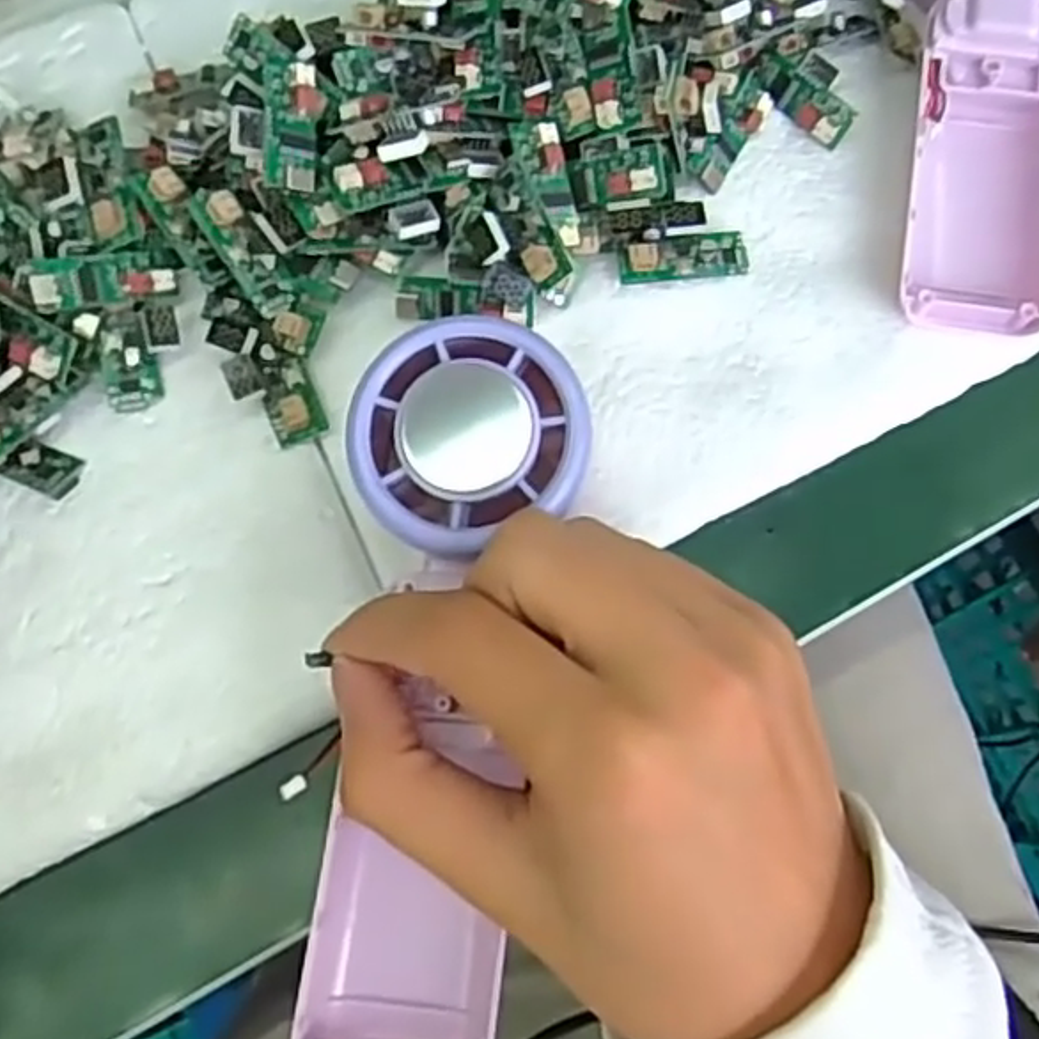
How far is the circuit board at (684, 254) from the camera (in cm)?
31.6
